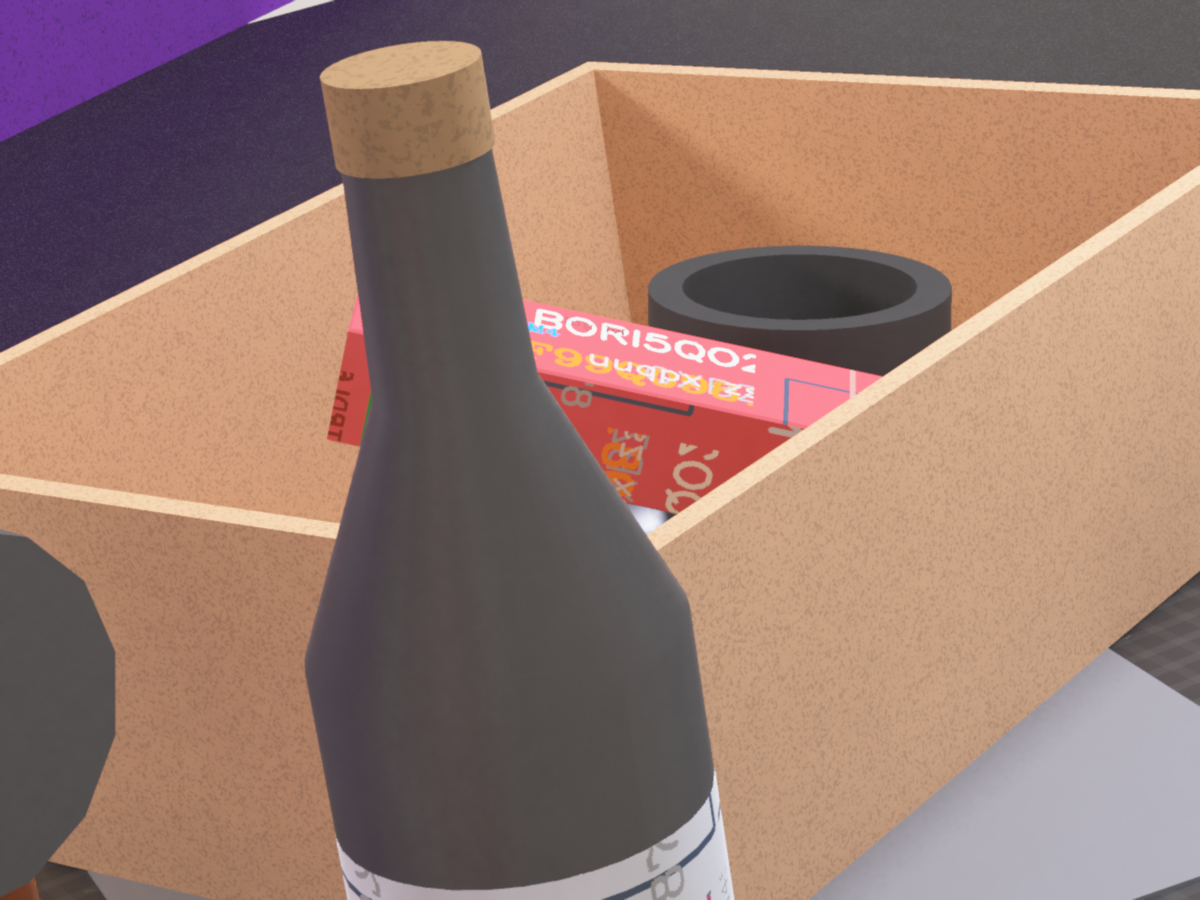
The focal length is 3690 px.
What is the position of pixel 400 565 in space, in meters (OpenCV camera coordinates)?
(-0.037, 0.022, 0.688)

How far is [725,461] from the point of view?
3.583 feet

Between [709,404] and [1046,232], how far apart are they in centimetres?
22.9

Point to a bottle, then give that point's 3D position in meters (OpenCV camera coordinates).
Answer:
(487,561), at (-0.021, 0.021, 0.684)

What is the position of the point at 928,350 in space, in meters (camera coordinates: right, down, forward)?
(0.091, -0.028, 1.025)

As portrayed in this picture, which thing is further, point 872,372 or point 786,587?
point 872,372

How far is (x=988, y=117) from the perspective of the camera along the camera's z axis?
1265 mm

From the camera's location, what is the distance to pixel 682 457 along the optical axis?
1.092 m

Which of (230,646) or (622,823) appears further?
(230,646)

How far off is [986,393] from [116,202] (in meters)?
4.190

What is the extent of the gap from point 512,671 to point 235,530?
0.306 meters

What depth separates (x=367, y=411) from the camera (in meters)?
1.091

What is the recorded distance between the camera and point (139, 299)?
46.45 inches

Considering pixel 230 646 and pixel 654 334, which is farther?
pixel 654 334

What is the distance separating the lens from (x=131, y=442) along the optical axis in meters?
1.183

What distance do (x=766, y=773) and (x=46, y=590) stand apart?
0.668 ft

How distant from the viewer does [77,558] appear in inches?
40.21

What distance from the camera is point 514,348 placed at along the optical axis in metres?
0.689
